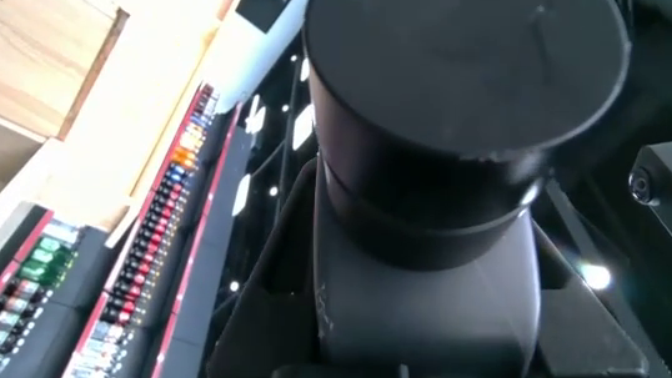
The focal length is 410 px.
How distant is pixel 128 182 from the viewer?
36.63 inches

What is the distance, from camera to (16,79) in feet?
2.348

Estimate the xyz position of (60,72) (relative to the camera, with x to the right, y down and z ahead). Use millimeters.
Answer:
(-465, -197, 710)

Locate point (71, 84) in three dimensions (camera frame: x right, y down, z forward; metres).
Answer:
(-0.455, -0.182, 0.724)

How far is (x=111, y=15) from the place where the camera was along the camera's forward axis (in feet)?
2.142

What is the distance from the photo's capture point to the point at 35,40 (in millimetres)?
674

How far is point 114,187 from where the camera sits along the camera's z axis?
2.935 feet

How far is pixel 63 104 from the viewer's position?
74.9 centimetres

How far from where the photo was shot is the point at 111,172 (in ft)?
3.089

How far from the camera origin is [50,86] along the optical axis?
725 millimetres

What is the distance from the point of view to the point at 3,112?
0.756 m

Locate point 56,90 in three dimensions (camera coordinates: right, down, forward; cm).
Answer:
(-48.4, -17.2, 73.0)
